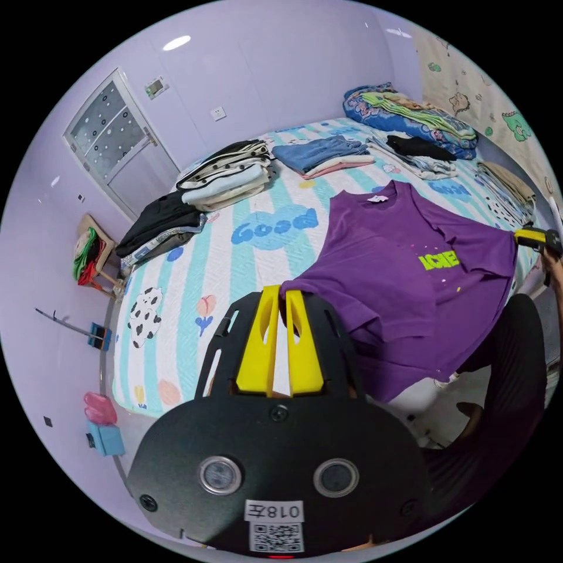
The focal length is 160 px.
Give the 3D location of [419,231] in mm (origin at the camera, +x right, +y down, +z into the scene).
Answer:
(396, -159, 369)

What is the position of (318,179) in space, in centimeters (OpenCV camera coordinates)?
(15.1, -46.0, 61.4)

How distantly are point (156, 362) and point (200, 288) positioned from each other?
0.27m

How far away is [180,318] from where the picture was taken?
1.402 feet

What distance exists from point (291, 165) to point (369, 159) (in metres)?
0.38

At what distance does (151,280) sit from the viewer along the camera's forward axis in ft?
1.82

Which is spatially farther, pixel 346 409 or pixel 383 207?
pixel 383 207

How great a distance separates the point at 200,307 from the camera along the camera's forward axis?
0.43 metres

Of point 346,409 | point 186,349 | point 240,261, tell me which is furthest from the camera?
point 240,261

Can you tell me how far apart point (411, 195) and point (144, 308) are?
1071 mm

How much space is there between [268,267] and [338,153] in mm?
633

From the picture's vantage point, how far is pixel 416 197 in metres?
0.42

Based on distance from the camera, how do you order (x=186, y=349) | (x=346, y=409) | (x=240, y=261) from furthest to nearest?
(x=240, y=261)
(x=186, y=349)
(x=346, y=409)

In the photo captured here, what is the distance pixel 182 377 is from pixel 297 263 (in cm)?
43.4

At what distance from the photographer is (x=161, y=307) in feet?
1.54

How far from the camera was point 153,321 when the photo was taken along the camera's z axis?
44.9 cm

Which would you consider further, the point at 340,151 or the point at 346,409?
the point at 340,151

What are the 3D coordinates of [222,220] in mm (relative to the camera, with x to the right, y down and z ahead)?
(-254, -273, 624)

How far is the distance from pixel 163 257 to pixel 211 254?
0.941 ft

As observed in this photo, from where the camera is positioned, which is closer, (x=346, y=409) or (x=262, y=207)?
(x=346, y=409)

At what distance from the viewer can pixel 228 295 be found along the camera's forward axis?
430mm

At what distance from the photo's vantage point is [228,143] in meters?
1.25

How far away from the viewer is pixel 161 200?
0.63m
